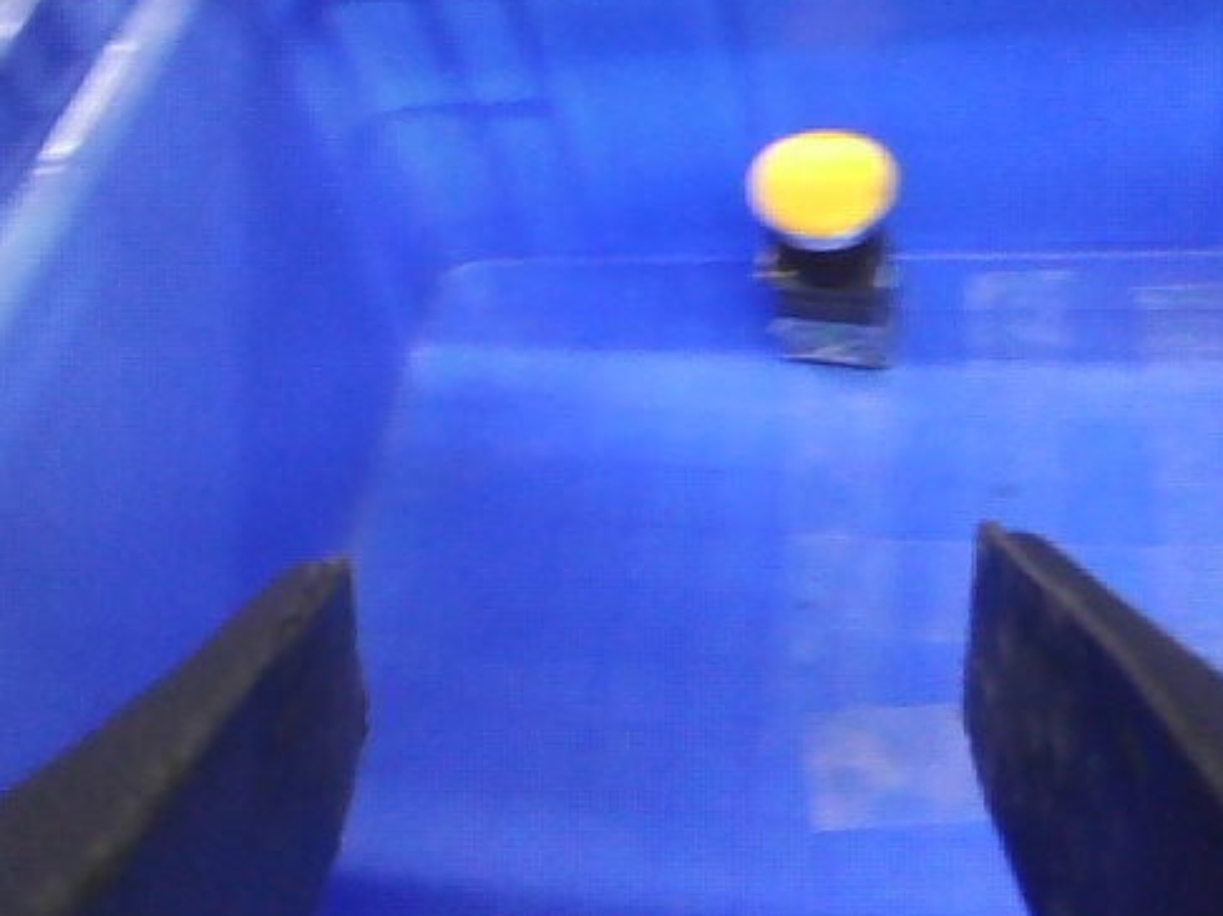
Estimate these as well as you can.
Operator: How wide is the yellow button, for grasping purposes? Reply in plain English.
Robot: Around 4.1 centimetres, I'd say.
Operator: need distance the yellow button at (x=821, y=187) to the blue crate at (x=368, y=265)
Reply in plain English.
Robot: It comes to 15.9 centimetres.
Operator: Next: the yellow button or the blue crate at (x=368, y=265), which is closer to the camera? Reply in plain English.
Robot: The nearer one is the yellow button.
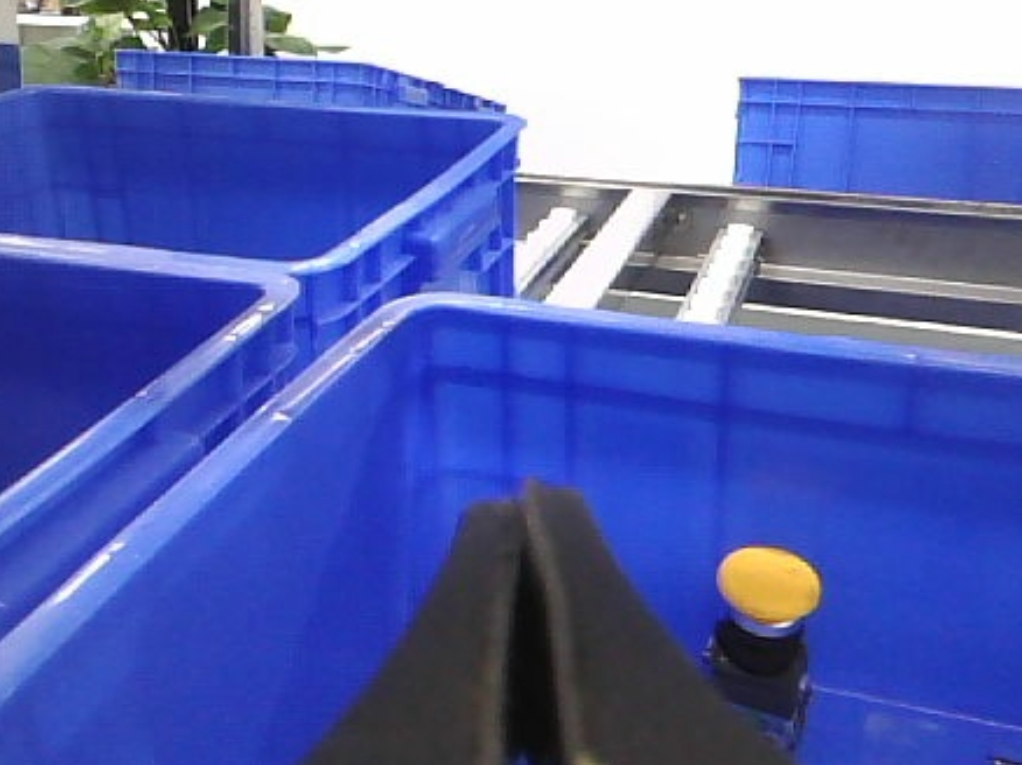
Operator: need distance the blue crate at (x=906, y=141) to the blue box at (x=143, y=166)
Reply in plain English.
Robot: It comes to 96.9 centimetres.
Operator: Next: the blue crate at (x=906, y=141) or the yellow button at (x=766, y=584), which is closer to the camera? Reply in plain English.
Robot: The nearer one is the yellow button.
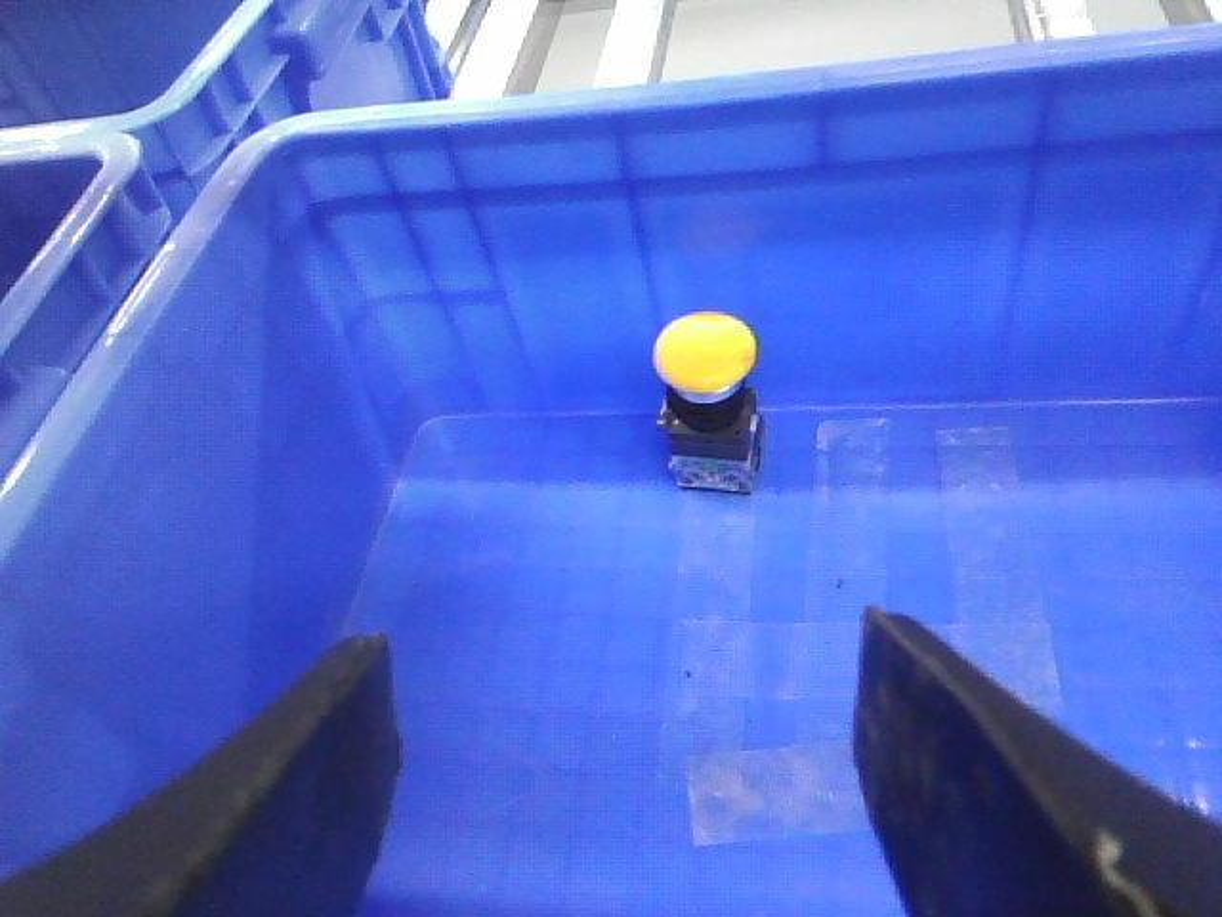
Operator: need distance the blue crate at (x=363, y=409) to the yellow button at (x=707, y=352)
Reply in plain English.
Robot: It comes to 16.1 centimetres.
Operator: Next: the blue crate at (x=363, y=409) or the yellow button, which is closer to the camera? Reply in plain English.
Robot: The nearer one is the yellow button.
